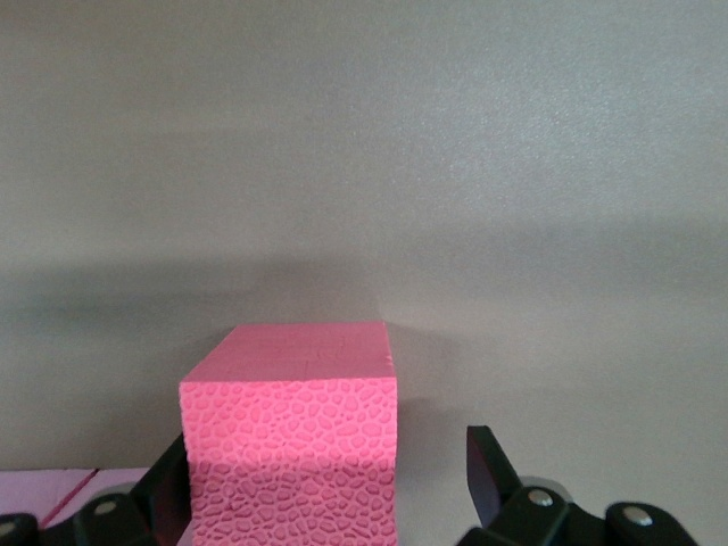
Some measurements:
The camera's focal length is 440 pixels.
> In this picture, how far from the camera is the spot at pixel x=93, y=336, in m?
~0.177 meters.
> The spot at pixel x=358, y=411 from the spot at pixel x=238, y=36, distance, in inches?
~5.5 inches.
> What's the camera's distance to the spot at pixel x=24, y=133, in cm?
~16.6 centimeters.
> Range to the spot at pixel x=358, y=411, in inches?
~4.7 inches.
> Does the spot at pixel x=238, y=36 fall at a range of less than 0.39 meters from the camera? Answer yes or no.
Yes.
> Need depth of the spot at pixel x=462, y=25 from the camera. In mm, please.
~163 millimeters.
